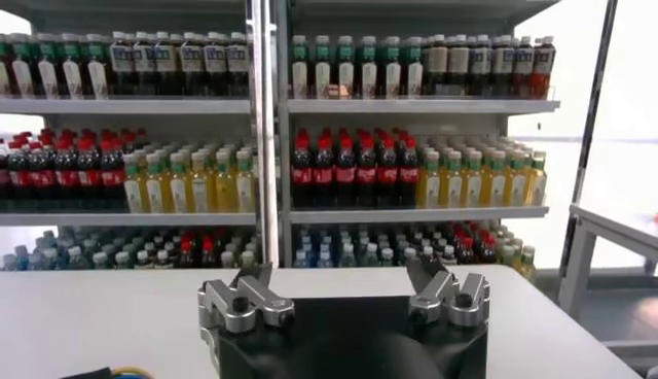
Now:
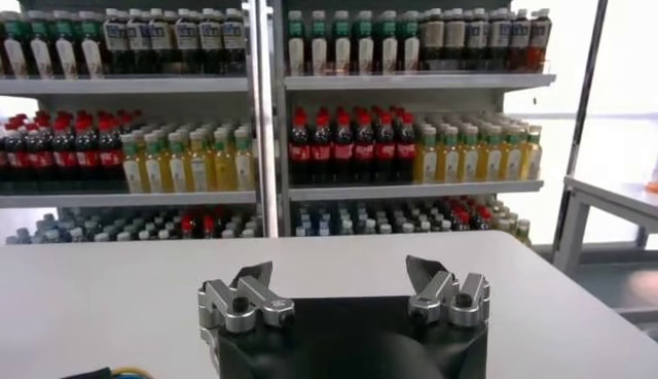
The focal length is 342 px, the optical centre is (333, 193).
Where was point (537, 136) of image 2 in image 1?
[541, 162]
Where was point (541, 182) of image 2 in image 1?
[546, 208]
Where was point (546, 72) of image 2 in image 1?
[550, 98]
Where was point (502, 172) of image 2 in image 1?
[506, 198]
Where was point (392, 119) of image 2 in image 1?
[395, 143]
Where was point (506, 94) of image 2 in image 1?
[510, 118]
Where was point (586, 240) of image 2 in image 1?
[594, 266]
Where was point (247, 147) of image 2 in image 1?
[248, 169]
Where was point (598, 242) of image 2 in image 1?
[607, 267]
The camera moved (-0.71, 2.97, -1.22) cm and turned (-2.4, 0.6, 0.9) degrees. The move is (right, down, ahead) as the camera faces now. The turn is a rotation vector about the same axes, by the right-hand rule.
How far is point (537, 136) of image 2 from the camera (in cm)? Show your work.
In image 1: (541, 162)
Lens distortion: small
With the camera's turn undone = (541, 162) rotated by (2.4, -0.6, -0.9) degrees = (536, 144)
Shift in y = 144 − 136 = 8 px, too small to triangulate
Estimated depth ≈ 114.5 cm
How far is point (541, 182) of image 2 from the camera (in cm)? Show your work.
In image 1: (546, 208)
Lens distortion: small
With the camera's turn undone = (546, 208) rotated by (2.4, -0.6, -0.9) degrees = (541, 190)
Shift in y = 190 − 182 = 8 px, too small to triangulate
Estimated depth ≈ 117.8 cm
